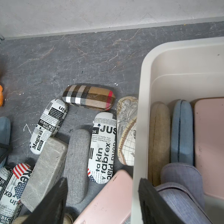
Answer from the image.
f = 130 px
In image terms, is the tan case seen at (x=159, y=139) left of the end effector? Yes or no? no
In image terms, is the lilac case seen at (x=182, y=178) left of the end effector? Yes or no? no
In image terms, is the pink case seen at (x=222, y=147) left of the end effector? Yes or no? no
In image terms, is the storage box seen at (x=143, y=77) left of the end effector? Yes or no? no
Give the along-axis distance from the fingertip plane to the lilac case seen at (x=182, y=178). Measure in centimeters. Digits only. 7
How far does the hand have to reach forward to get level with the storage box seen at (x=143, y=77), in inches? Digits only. 4
